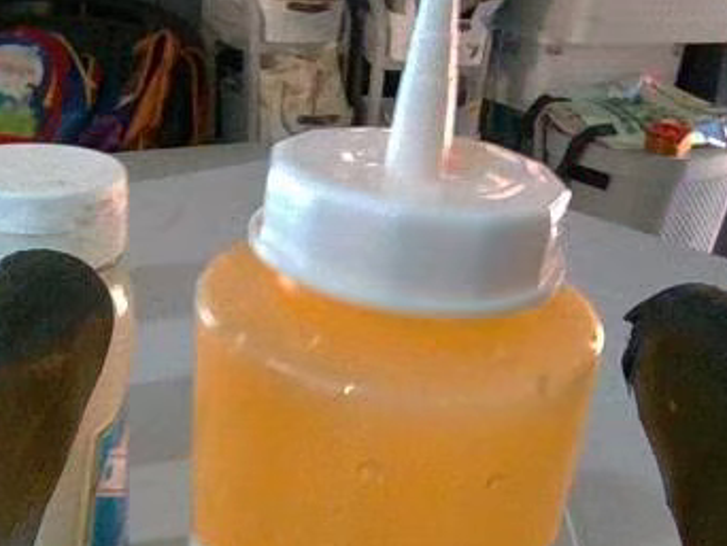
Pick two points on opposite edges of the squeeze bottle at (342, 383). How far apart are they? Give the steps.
Real span: about 5.4 cm
Endpoints: (196, 378), (589, 392)
Apparent span = sqrt((589 - 196)^2 + (392 - 378)^2) = 393 px
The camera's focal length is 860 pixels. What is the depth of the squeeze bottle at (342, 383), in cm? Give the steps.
Depth = focal length * real span / apparent span = 860 * 5.4 / 393 = 11.8 cm
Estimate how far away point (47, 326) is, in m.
0.089
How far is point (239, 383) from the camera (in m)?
0.114
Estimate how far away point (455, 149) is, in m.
0.126
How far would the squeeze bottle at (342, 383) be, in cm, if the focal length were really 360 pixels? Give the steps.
Depth = focal length * real span / apparent span = 360 * 5.4 / 393 = 4.9 cm
